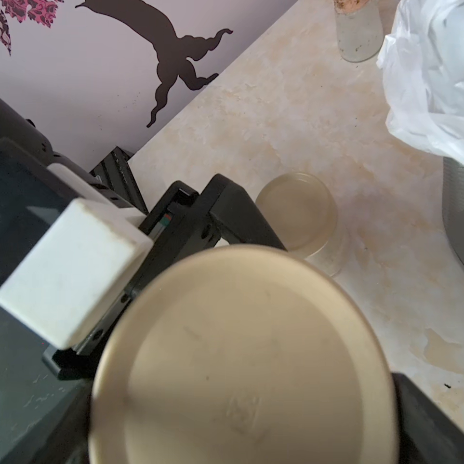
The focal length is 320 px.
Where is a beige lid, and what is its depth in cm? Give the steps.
Pixel: (244, 413)
Edge pixels: (95, 378), (391, 378)
Size in the image = 391 - 95 = 296 px
Real size ≈ 7.8 cm
Depth = focal length * real size / size in the image = 320 * 7.8 / 296 = 8.4 cm
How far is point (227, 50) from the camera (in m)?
0.68
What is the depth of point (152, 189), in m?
0.59
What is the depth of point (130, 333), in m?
0.09
